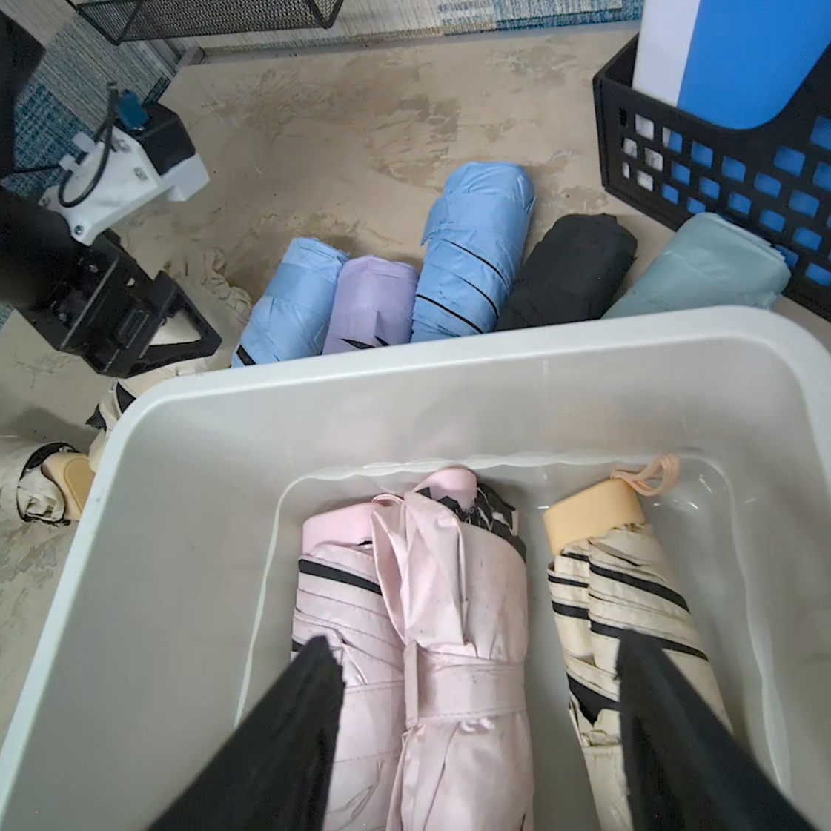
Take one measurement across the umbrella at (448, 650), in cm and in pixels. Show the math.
Actual size ≈ 5.9 cm
Edges: (404, 653), (527, 646)
Apparent size = √((527 − 404)² + (653 − 646)²) = 123 px
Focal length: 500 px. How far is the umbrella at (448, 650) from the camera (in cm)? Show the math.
Depth = focal length × actual size ÷ apparent size = 500 × 5.9 ÷ 123 = 24.0 cm
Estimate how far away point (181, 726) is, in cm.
24.3
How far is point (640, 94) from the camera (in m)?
0.300
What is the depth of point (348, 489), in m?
0.314
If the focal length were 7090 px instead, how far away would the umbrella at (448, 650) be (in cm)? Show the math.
Depth = focal length × actual size ÷ apparent size = 7090 × 5.9 ÷ 123 = 340.1 cm
